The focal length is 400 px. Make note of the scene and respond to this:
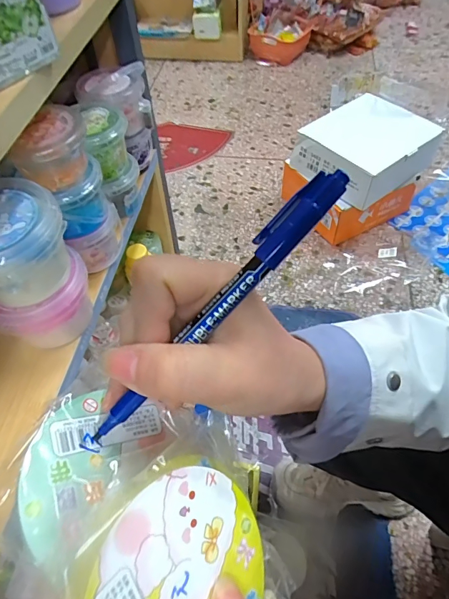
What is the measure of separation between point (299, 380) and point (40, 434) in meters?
0.117

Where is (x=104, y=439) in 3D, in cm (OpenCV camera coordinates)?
(-5.4, 6.3, 18.1)

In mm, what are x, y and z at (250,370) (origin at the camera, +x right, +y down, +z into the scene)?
(11, 31, 173)

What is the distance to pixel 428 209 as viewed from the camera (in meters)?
1.161

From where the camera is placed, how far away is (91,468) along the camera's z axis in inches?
6.68

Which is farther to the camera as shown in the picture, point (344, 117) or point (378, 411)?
point (344, 117)

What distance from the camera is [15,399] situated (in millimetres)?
444

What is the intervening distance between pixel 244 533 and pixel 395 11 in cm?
223.9

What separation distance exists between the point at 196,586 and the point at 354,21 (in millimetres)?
2001

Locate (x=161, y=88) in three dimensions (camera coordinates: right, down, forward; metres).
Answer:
(-0.249, -0.830, 1.579)

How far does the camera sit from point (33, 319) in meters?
0.415

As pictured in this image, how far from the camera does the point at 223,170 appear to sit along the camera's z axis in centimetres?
130.1

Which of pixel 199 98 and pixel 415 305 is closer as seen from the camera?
pixel 415 305

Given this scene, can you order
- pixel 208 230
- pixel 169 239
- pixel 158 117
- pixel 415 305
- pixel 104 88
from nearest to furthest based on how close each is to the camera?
pixel 104 88, pixel 169 239, pixel 415 305, pixel 208 230, pixel 158 117

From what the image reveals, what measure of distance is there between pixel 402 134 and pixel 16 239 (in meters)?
1.061

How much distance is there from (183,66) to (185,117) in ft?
1.018

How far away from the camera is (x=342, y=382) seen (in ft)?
0.714

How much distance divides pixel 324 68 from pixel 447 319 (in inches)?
63.58

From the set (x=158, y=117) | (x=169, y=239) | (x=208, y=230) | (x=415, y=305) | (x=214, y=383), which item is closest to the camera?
(x=214, y=383)

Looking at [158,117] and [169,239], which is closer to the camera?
[169,239]

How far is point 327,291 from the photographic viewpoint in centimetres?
100.0

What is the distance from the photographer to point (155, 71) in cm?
161.2

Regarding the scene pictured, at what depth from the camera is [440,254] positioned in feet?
3.472
